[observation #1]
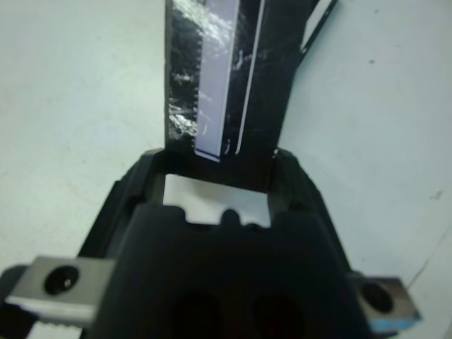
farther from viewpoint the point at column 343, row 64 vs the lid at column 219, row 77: the point at column 343, row 64
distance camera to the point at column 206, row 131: 9.9 cm
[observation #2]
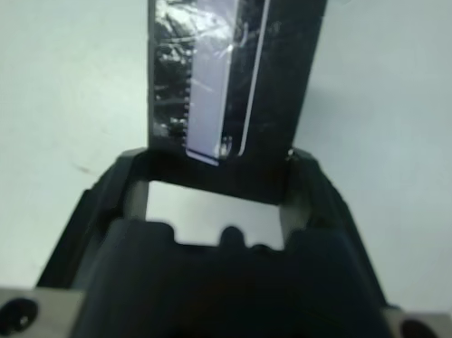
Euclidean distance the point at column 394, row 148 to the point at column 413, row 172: 1.9 cm
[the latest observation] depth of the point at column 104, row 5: 19.2 cm
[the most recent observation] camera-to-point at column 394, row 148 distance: 17.6 cm
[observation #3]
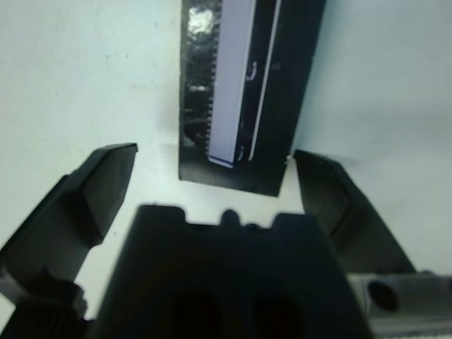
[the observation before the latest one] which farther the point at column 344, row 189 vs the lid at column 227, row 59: the point at column 344, row 189
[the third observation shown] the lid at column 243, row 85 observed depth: 9.7 cm
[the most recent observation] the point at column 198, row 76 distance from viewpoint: 10.0 cm
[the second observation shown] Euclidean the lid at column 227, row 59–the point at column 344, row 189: 12.1 cm
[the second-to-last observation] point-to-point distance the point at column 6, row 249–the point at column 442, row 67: 31.5 cm
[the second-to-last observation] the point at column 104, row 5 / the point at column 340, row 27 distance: 16.7 cm
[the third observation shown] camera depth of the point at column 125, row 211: 17.5 cm
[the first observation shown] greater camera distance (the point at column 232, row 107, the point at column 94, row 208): the point at column 94, row 208
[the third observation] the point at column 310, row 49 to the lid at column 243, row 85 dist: 3.1 cm
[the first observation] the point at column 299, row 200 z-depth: 7.5 cm
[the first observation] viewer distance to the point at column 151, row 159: 9.4 cm
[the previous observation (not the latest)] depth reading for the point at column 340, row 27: 18.6 cm
